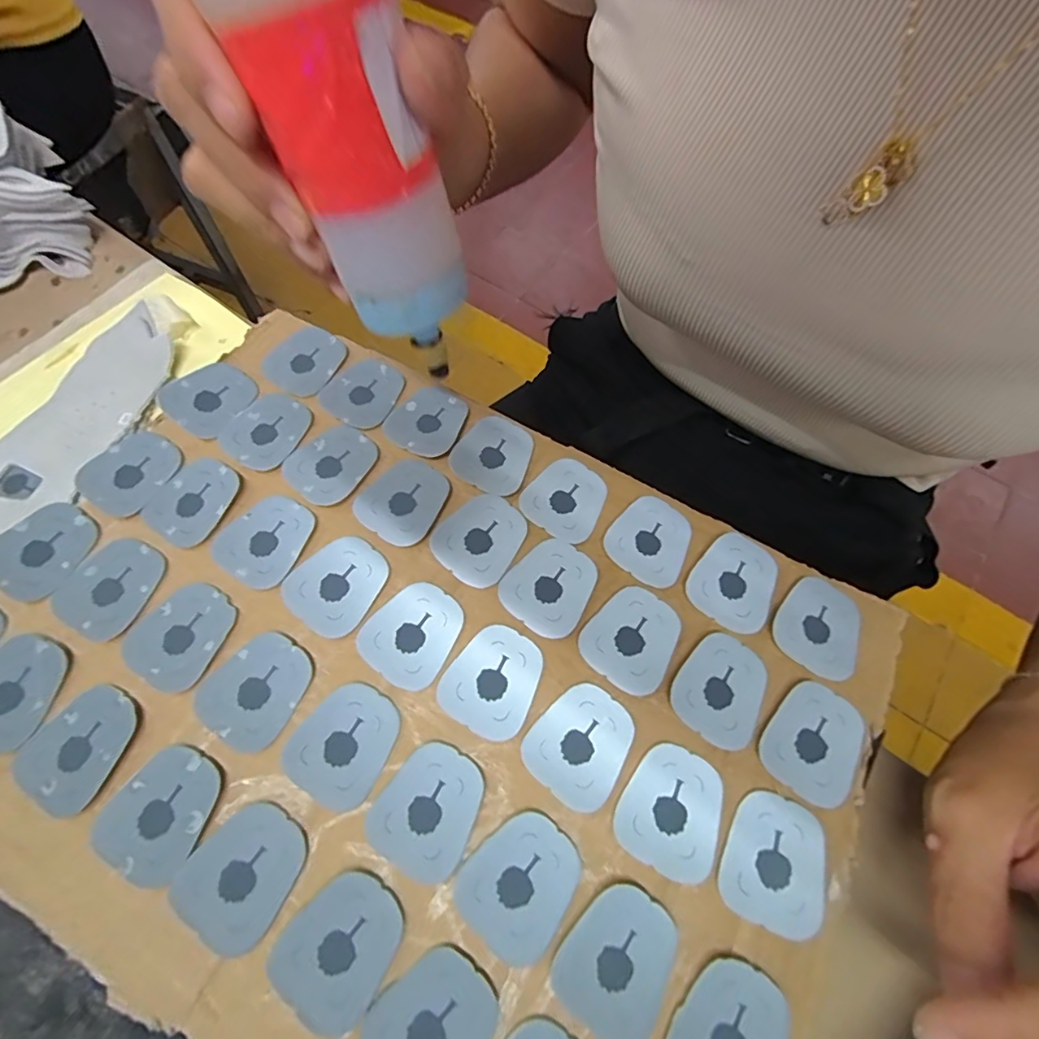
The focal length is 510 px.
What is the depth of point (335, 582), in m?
0.204
